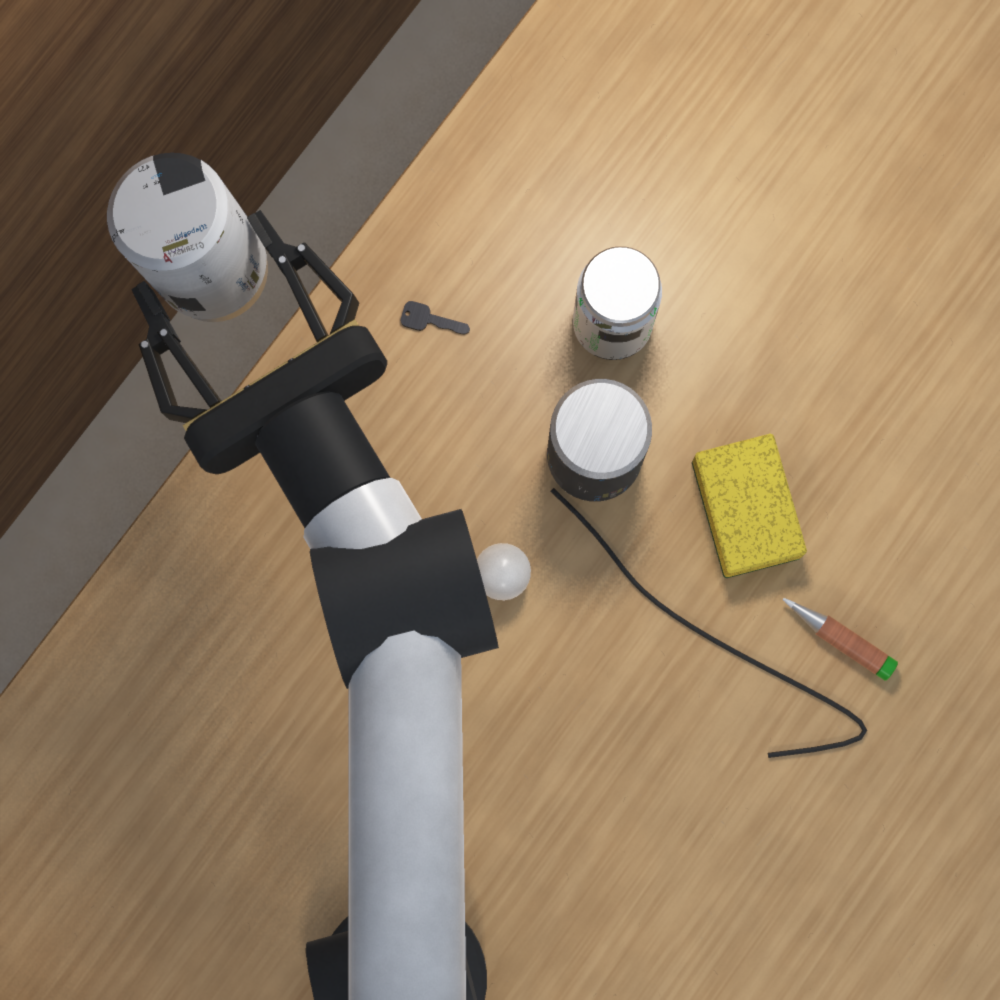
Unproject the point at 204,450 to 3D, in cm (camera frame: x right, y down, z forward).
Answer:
(-19.4, -3.2, 137.8)

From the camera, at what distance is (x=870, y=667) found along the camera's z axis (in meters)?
1.588

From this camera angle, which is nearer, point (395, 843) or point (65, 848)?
point (395, 843)

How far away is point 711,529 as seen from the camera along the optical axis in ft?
5.281

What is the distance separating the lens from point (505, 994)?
1.562 m

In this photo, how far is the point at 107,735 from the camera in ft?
5.224

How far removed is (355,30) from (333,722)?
91.3 cm

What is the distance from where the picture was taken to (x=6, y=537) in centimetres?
226.2

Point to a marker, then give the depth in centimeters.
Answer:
(847, 641), 158.7 centimeters

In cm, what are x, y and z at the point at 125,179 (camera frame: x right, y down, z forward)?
(-24.5, -21.0, 137.8)

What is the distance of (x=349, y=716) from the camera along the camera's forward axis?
1339 mm

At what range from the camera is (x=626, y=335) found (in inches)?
61.30

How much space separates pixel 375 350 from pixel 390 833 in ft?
1.042

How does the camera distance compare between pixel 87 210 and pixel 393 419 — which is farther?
pixel 87 210

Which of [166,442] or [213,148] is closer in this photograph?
[213,148]

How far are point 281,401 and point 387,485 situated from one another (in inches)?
3.56

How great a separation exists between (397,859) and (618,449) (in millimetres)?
376

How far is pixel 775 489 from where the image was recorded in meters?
1.590
